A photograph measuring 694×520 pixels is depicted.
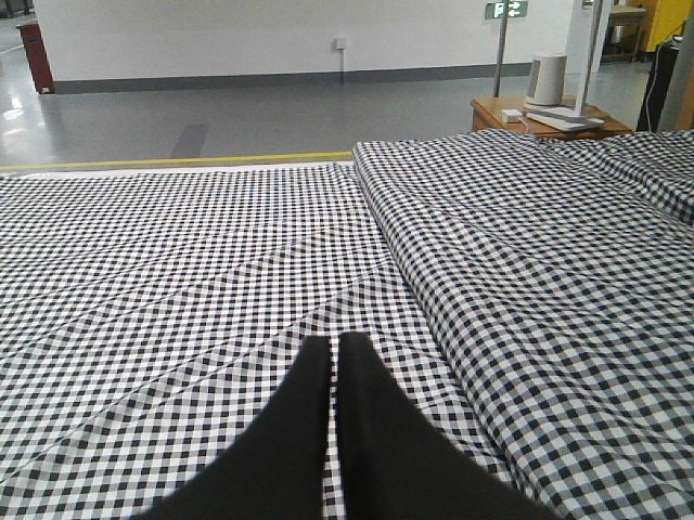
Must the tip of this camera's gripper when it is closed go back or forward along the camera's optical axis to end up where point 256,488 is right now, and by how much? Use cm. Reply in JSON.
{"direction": "back", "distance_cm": 5.7}

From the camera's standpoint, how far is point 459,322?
0.748 metres

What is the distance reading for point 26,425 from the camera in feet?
2.248

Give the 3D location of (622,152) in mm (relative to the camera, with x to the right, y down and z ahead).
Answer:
(750, -227, 1415)

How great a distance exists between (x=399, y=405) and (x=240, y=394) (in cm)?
68.1

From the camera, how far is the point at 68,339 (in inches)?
33.00

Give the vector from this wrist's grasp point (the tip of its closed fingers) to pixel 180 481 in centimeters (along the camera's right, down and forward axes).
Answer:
(-17.8, 24.5, 48.7)

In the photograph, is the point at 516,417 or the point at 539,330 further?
the point at 539,330

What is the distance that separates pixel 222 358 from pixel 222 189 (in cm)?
67.8

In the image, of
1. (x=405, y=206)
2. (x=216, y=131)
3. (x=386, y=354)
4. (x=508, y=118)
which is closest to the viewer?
(x=386, y=354)

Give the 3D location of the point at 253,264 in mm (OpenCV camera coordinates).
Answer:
(-162, 52, 1027)

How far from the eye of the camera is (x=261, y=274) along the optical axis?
3.277 ft

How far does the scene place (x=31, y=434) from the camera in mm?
670

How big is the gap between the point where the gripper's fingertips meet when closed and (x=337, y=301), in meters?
0.787

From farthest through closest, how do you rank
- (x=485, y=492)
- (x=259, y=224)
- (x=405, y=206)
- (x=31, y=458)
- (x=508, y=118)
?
(x=508, y=118) → (x=259, y=224) → (x=405, y=206) → (x=31, y=458) → (x=485, y=492)

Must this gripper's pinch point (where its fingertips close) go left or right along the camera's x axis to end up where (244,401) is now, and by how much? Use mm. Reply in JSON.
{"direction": "left", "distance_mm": 124}

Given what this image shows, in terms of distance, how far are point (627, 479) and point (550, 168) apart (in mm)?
804

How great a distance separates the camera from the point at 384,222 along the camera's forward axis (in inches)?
43.02

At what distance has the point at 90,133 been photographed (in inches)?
145.33

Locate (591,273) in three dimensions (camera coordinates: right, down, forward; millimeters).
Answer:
(380, 53, 805)

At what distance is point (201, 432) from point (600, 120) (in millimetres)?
1639

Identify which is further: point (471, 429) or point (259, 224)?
point (259, 224)

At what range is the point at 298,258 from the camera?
1.045m

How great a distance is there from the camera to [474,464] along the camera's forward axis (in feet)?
0.228

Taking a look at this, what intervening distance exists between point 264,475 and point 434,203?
104.5 centimetres

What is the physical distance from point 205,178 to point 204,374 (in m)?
0.806
